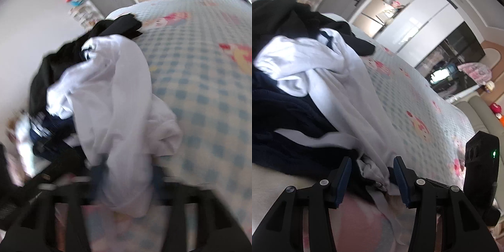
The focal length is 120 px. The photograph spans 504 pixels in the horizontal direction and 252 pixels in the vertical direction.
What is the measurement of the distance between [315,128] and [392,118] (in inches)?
8.34

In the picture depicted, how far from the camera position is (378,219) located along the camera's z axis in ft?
0.324

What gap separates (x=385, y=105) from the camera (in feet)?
1.060

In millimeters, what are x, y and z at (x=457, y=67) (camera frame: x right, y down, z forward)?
(1455, -1047, 1613)

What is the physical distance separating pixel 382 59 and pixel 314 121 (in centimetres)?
68.1

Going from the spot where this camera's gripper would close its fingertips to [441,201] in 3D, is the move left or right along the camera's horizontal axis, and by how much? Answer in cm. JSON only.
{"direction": "right", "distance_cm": 5.1}

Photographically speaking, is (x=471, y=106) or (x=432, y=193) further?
(x=471, y=106)

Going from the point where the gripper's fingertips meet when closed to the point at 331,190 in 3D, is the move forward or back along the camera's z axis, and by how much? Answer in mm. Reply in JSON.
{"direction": "back", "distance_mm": 62}

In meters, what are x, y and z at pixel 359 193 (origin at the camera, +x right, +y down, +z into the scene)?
(-0.019, 0.071, 0.111)

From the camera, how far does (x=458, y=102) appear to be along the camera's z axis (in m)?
1.323

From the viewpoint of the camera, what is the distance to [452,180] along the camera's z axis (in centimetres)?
35.8

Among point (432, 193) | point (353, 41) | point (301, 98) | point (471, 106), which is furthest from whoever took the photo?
point (471, 106)

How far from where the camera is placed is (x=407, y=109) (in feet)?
1.384

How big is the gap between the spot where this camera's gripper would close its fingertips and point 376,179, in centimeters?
2.3

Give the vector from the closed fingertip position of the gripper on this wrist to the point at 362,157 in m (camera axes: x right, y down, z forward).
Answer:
(-0.011, -0.001, 0.006)

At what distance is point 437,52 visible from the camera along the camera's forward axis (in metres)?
1.531

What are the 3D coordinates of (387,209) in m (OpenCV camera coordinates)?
(0.013, 0.099, 0.117)

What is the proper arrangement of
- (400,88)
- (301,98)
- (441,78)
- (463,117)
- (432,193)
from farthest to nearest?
(441,78)
(463,117)
(400,88)
(301,98)
(432,193)

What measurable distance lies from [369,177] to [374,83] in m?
0.309

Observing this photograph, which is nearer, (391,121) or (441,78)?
(391,121)

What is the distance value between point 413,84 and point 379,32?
1343 mm

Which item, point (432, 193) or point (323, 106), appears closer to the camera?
point (432, 193)

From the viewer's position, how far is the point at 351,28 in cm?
68.2

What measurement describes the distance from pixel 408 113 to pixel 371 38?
0.828 meters

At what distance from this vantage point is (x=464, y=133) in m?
0.815

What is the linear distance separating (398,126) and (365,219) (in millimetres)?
232

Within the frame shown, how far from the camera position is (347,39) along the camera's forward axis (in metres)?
0.300
